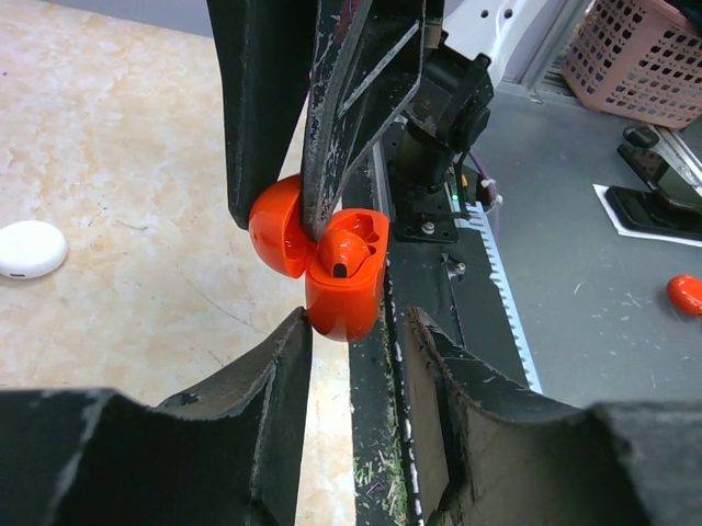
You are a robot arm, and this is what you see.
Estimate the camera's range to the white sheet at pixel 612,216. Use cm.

Around 55.5 cm.

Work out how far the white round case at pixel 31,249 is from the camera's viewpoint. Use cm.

31.4 cm, roughly.

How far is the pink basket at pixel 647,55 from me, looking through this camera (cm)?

Maybe 64.9 cm.

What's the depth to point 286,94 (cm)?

Approximately 13.7 cm.

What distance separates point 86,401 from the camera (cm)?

Roughly 3.5 cm.

